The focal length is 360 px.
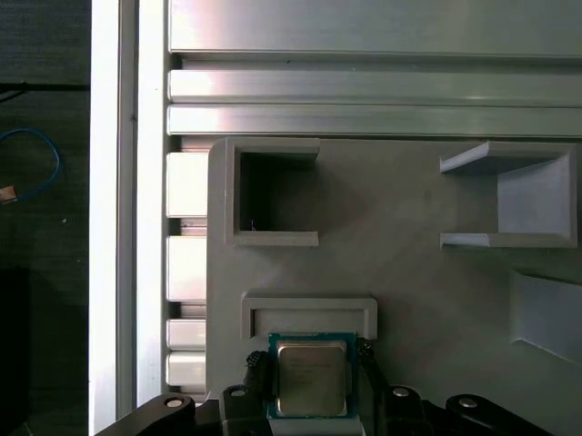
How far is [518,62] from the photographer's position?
6.96 inches

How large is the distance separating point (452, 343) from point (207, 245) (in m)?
0.122

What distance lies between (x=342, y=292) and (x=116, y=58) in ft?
0.510

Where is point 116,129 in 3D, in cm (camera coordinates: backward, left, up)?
(-17.2, 8.3, 4.5)

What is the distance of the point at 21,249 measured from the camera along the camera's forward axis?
102.5 centimetres

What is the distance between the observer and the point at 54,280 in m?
1.022

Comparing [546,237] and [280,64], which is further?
[280,64]

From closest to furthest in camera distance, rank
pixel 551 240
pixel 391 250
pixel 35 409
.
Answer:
pixel 551 240 → pixel 391 250 → pixel 35 409

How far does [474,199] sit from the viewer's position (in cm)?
16.8

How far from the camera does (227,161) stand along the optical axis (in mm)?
128

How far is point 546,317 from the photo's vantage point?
0.147m

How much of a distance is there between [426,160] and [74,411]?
122.5 centimetres

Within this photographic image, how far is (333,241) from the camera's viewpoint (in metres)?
0.166

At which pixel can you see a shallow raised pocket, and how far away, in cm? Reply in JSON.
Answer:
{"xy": [309, 309], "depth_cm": 15.6}

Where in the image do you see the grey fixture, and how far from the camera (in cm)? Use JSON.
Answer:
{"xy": [409, 273], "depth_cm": 16.7}

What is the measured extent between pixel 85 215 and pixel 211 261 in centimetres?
102.5

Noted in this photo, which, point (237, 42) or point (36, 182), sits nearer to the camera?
point (237, 42)

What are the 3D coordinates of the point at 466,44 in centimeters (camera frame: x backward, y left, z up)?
(-17.5, -8.7, 8.7)

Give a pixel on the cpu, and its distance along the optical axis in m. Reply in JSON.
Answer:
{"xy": [311, 381], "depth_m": 0.151}

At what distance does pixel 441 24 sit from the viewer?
17.5 centimetres
